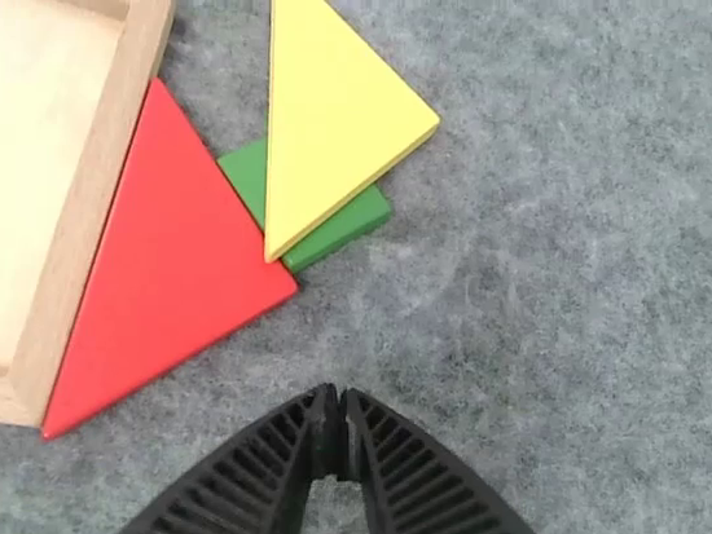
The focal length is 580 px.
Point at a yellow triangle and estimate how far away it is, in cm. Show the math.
Pixel: (329, 117)
Opposite edges: (268, 130), (430, 135)
Span in pixels = √((430 - 268)² + (135 - 130)²) = 162 px
Physical span ≈ 4.9 cm
Distance = focal length × physical span / span in pixels = 580 × 4.9 / 162 = 17.5 cm
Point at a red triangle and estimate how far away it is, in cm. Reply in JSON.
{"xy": [168, 272], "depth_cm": 14.6}
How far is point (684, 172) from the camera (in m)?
0.22
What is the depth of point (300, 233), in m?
0.16
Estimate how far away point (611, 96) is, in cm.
21.6
